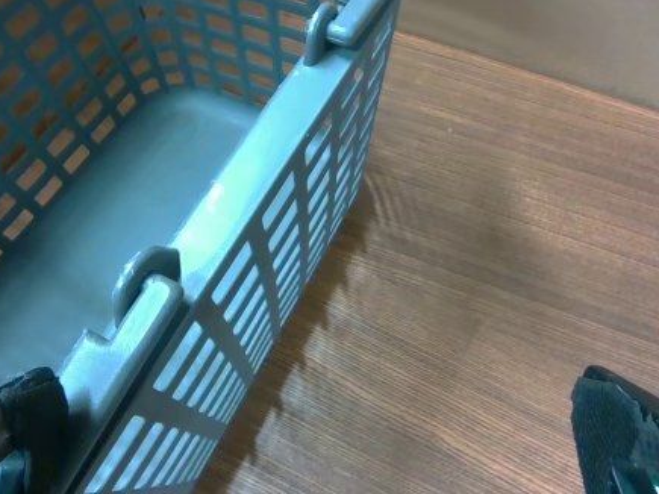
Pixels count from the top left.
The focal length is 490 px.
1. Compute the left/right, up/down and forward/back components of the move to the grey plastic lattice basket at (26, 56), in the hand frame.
Left by 21.2 centimetres; up by 2.5 centimetres; forward by 29.5 centimetres
